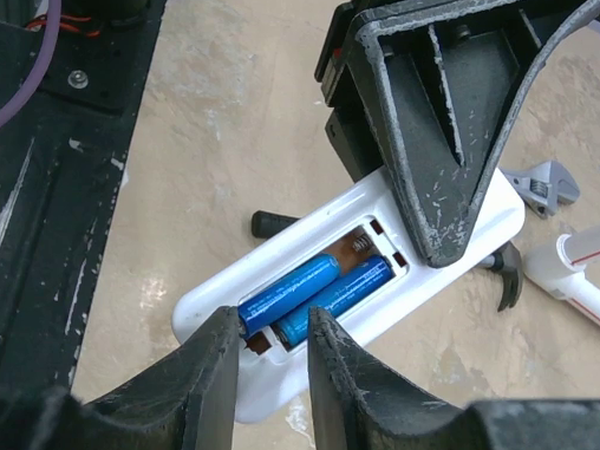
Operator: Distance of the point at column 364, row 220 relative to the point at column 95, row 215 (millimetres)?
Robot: 220 millimetres.
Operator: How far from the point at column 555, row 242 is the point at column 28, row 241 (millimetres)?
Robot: 398 millimetres.
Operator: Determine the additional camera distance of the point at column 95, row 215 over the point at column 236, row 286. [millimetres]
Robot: 162 millimetres.
